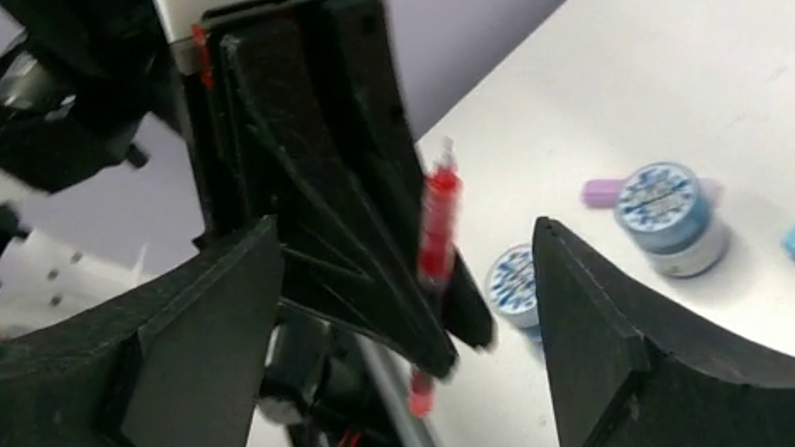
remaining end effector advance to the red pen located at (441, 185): 31 mm.
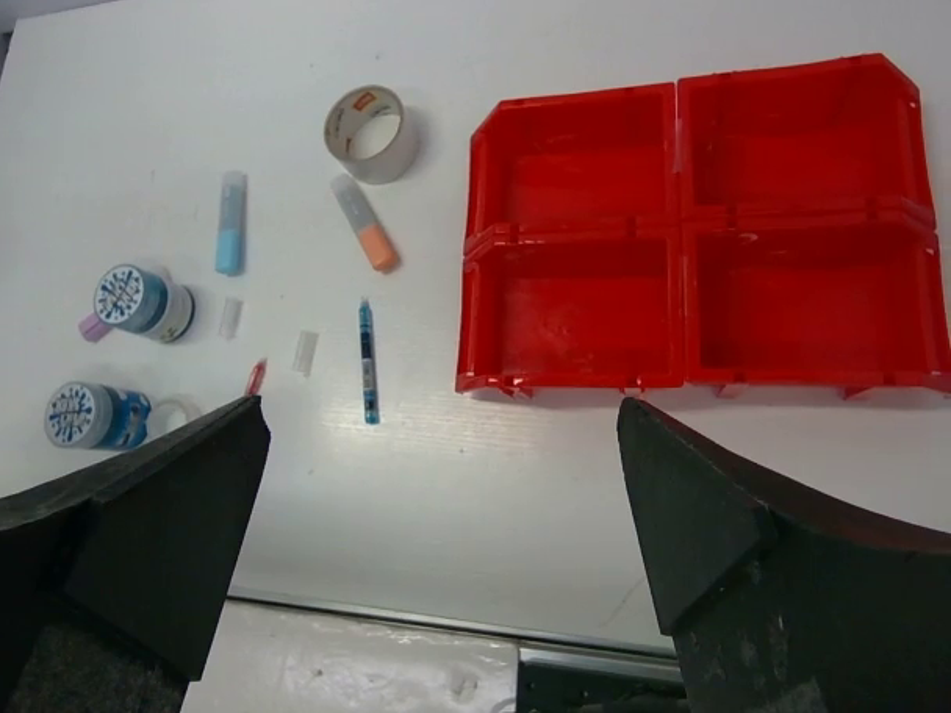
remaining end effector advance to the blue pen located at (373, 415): 224 mm.
